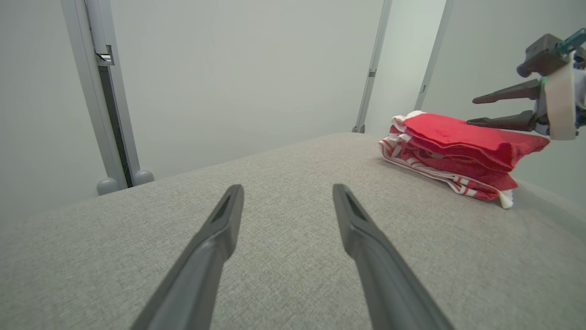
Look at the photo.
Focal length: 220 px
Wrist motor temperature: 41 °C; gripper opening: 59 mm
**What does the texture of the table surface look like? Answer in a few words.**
Finely speckled, like woven fabric

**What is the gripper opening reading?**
The gripper opening reads 59 mm.

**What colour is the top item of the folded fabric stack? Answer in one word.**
Red

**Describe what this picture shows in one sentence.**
A robot gripper's view over a light grey surface, with a stack of folded cloth on the right and another robot gripper reaching over it.

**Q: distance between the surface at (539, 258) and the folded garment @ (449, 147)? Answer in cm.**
14.2

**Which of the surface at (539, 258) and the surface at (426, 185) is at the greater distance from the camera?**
surface at (426, 185)

